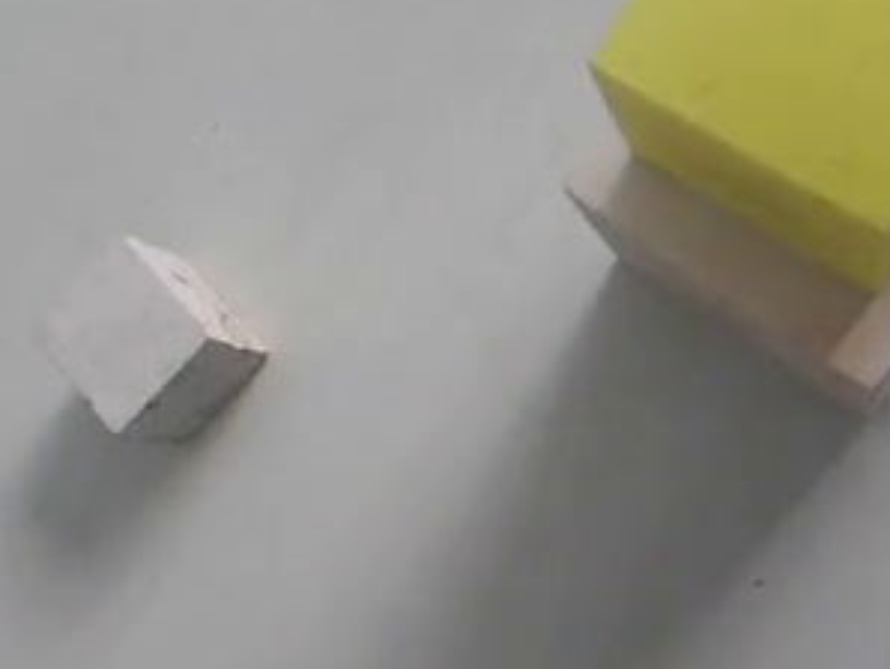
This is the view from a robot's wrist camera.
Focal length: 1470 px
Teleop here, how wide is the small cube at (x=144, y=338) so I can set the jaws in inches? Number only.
2.0
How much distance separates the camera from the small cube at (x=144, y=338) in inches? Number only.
15.5
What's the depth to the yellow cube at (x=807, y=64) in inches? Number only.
9.7
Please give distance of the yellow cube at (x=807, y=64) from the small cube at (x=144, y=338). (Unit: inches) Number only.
8.0
